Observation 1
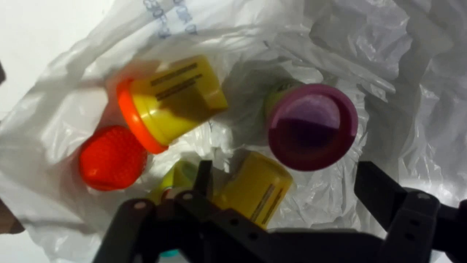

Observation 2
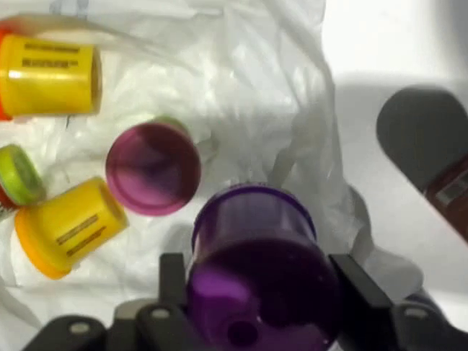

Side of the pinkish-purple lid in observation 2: left.
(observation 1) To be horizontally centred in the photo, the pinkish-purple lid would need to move left.
